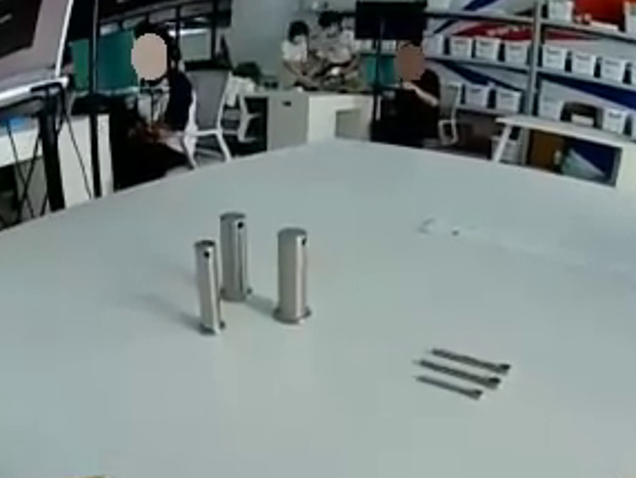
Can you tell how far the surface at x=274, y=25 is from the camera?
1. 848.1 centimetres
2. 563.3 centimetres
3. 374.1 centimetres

2

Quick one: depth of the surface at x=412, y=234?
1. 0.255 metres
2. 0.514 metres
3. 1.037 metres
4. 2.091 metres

2

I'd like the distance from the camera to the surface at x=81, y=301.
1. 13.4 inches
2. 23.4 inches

1

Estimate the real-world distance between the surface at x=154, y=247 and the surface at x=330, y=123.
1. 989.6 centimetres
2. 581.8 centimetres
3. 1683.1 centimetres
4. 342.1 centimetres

4

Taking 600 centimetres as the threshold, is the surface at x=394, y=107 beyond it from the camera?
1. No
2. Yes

1

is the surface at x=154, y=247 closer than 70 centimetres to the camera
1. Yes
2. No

1

